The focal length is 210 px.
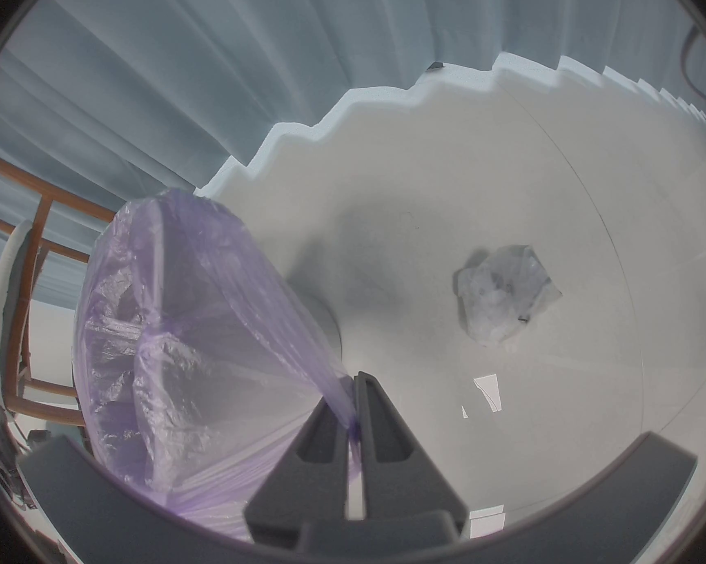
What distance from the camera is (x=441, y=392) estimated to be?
22.7 centimetres

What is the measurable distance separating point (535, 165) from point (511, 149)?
48mm

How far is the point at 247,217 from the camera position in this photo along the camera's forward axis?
412mm

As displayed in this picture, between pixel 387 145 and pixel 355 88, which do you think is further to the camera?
pixel 355 88

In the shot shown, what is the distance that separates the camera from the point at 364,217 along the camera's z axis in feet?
1.045

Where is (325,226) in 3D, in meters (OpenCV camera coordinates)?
(-0.045, -0.092, 0.339)

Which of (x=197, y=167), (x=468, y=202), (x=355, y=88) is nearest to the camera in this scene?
(x=468, y=202)

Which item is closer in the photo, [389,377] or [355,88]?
[389,377]

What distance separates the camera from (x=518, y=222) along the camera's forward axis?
0.235 meters

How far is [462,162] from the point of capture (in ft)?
0.908

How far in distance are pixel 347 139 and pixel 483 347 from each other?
41.7 centimetres

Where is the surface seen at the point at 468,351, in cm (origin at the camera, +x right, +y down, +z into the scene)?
(13.7, 8.4, 22.8)

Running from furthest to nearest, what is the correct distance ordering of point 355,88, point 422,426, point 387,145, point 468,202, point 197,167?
point 197,167
point 355,88
point 387,145
point 468,202
point 422,426

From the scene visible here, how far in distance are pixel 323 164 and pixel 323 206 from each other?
3.82 inches

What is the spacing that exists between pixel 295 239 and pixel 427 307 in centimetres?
24.0

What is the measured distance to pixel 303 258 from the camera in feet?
1.111

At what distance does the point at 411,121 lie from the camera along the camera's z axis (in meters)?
0.326

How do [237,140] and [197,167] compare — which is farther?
[197,167]

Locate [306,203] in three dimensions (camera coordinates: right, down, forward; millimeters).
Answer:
(-85, -141, 363)

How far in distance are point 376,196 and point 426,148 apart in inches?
4.82

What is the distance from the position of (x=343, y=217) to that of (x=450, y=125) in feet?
0.856

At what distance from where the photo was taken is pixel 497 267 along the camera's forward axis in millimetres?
191

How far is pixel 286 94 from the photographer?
0.321m
